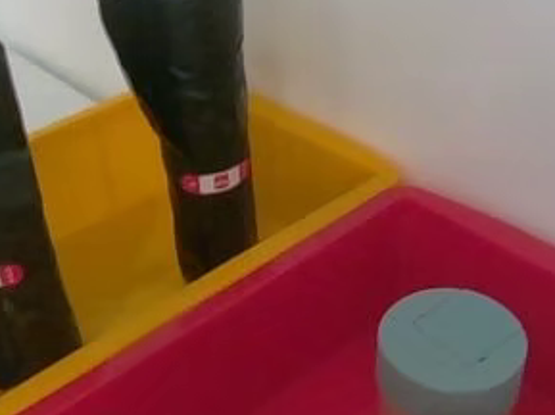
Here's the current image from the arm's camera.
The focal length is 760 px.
Q1. Check whether pixel [527, 252] lies at a greater depth than the blue-grey-lidded jar at [454, 398].
A1. yep

Q2. Which one is less deep in the scene, pixel [552, 4] or pixel [298, 77]?
A2. pixel [552, 4]

Q3. Taking pixel [511, 191] as the closer one, how much farther is pixel [164, 191], in cm? A rough figure will do. Just the number.
A3. 14

Q4. Report the depth value at pixel [507, 225]. Answer in cm. A rough figure will do. Just the number.
A4. 33

Q5. Given 80 cm, is pixel [31, 327] nearer the camera than that?
A5. yep

Q6. What's the spatial distance between pixel [31, 327] and the blue-grey-lidded jar at [454, 398], in cm? A rough figure will do. Just the number.
A6. 18

